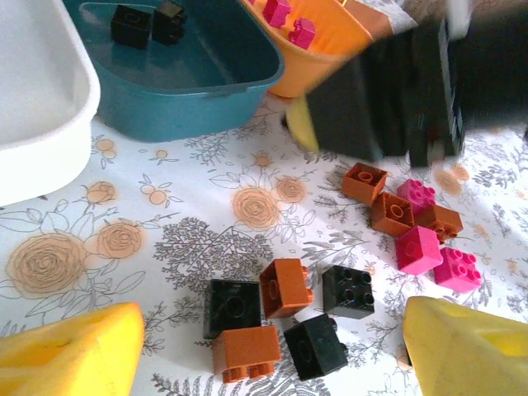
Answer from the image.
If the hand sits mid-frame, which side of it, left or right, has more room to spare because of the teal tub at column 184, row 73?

Right.

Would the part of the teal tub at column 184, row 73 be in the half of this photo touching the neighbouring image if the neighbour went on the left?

Yes.

